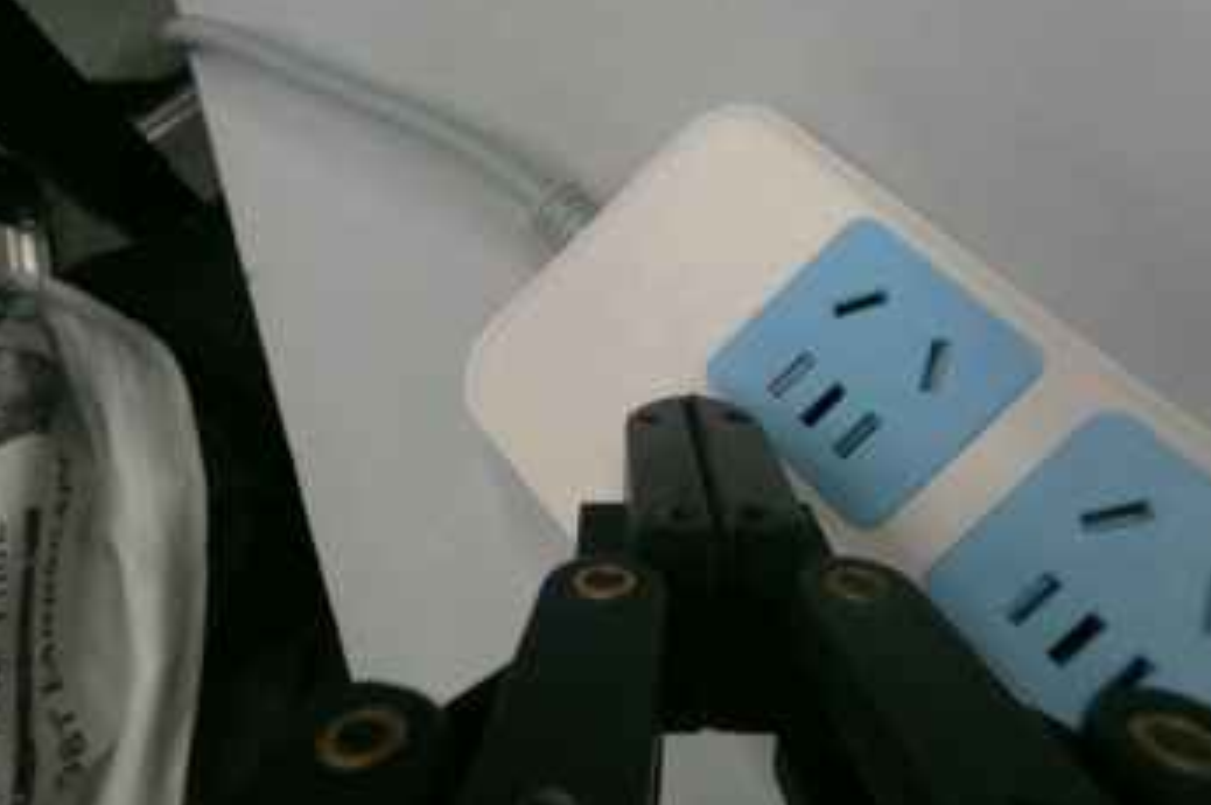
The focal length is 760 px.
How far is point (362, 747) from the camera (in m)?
0.054
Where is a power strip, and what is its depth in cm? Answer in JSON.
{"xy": [1125, 565], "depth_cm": 9.1}
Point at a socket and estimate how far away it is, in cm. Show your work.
Location: (873, 365)
Edges: (790, 280), (958, 449)
Apparent span = sqrt((958 - 790)^2 + (449 - 280)^2) = 238 px
Physical span ≈ 3.3 cm
Distance = focal length * physical span / apparent span = 760 * 3.3 / 238 = 10.5 cm
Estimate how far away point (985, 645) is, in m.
0.094
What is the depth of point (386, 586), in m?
0.158
